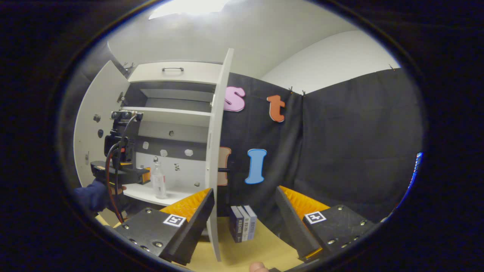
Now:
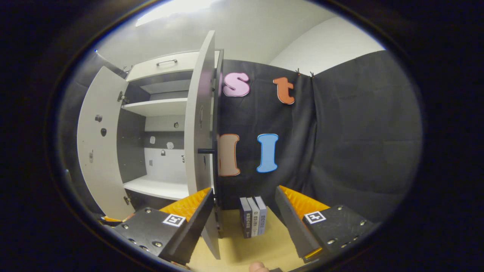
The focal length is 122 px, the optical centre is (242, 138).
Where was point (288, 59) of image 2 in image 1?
[280, 76]
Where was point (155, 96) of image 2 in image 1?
[152, 101]
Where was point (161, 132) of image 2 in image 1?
[155, 138]
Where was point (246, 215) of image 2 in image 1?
[238, 221]
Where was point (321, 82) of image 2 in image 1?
[311, 102]
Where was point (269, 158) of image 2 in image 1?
[257, 171]
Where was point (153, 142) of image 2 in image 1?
[146, 147]
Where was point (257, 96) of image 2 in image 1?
[250, 112]
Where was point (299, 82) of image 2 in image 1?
[291, 100]
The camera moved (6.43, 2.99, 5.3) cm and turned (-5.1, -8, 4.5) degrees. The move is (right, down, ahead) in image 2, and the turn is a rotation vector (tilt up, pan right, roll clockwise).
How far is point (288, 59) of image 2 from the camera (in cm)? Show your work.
Same point in image 1: (280, 76)
Lens distortion: too large to triangulate
Estimated depth ≈ 149.9 cm
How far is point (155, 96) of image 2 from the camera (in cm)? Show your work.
Same point in image 1: (152, 101)
Lens distortion: too large to triangulate
Estimated depth ≈ 69.3 cm
